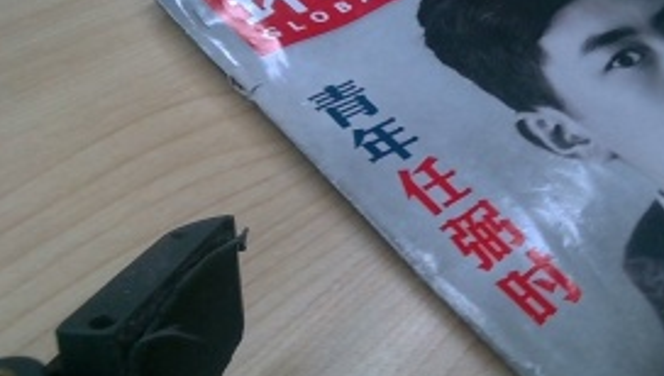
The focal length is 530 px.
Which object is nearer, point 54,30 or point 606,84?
point 606,84

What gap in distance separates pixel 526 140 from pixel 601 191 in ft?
0.088

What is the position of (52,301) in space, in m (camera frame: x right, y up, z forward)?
(-0.069, -0.029, 0.141)

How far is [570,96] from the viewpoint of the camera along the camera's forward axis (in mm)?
164

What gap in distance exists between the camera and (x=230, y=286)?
8.8cm

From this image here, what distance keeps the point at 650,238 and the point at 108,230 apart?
14.8 cm

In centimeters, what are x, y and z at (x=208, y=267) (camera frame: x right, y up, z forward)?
(-1.8, -1.2, 8.2)

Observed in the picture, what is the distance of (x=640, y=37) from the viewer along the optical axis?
177 millimetres

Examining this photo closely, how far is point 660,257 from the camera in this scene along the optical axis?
0.130m

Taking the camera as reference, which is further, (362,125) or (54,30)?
(54,30)

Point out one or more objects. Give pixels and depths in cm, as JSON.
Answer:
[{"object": "cover", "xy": [565, 125], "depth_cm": 15.7}]

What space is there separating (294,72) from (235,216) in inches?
2.08

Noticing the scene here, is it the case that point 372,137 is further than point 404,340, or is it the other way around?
point 372,137

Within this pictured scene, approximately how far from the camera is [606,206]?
0.459 feet

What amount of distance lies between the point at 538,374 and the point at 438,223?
0.045 meters

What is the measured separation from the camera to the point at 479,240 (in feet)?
0.448

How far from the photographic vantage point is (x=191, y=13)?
7.61 inches

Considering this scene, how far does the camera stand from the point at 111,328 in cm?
6.4
